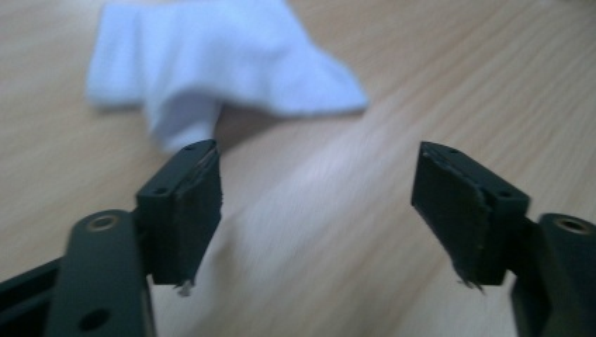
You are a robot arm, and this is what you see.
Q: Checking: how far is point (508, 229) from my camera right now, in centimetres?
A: 7.2 centimetres from the camera.
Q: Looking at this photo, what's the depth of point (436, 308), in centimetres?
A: I'd estimate 12.3 centimetres.
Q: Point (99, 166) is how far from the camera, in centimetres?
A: Looks like 13.4 centimetres.
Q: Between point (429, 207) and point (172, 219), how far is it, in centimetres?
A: Straight line: 7.5 centimetres.
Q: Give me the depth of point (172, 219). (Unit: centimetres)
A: Point (172, 219) sits about 7.0 centimetres away.
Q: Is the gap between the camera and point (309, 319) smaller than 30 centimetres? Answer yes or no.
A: yes
